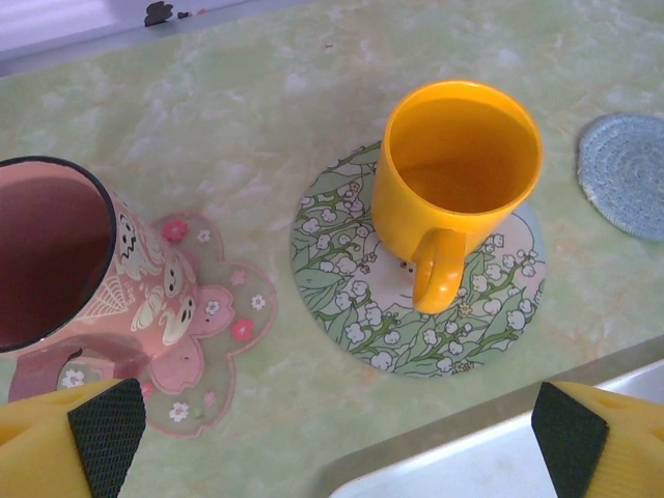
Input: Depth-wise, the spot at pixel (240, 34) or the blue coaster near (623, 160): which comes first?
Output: the blue coaster near (623, 160)
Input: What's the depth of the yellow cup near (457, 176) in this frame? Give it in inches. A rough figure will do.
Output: roughly 11 inches
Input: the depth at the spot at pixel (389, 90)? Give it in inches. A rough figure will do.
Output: roughly 13 inches
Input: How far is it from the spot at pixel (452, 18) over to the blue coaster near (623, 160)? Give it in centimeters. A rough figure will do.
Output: roughly 19 centimeters
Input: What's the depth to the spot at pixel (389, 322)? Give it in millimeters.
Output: roughly 275 millimeters
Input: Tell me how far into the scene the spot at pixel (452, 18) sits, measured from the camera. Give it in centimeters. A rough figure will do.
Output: roughly 36 centimeters
